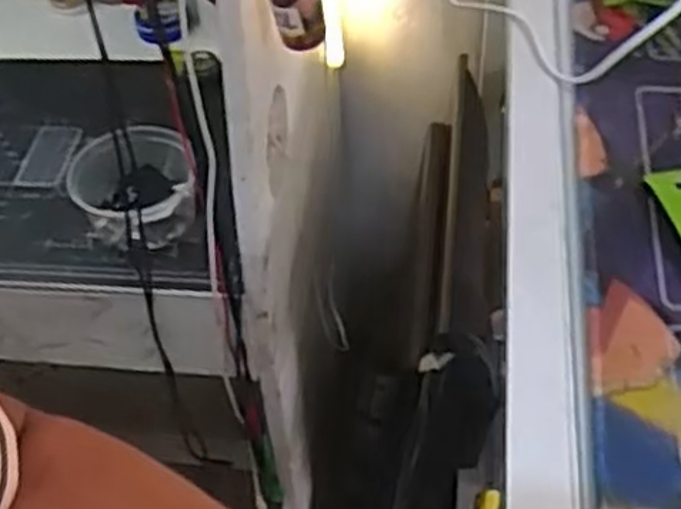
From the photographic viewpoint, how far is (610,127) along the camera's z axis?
51.5cm

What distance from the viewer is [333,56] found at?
1.121 meters

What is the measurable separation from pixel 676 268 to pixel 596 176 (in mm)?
72

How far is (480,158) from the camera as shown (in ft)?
3.943

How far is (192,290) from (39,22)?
0.437 meters

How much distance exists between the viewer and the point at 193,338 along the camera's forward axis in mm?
844

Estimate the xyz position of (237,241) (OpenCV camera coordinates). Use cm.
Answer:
(-8.4, -1.1, 77.2)

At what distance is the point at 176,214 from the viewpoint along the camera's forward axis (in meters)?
0.856

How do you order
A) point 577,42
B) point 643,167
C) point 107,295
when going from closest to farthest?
point 643,167
point 577,42
point 107,295

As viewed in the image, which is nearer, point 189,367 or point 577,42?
point 577,42

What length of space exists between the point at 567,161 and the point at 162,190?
0.456 m

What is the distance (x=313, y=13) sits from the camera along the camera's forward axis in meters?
0.709

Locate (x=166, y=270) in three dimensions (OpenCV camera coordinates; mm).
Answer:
(-154, 13, 835)

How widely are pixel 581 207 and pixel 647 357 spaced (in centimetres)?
9.5

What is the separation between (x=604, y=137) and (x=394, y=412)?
0.617 m

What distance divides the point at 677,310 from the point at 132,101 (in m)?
0.692

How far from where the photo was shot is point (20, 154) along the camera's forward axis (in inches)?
36.75

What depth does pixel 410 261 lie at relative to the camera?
52.81 inches

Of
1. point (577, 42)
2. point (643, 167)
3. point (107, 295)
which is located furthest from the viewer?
point (107, 295)

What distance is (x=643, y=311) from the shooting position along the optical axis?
1.420 feet

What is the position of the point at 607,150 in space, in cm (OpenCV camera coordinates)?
(14.0, -5.5, 51.0)

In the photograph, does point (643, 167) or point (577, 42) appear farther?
point (577, 42)
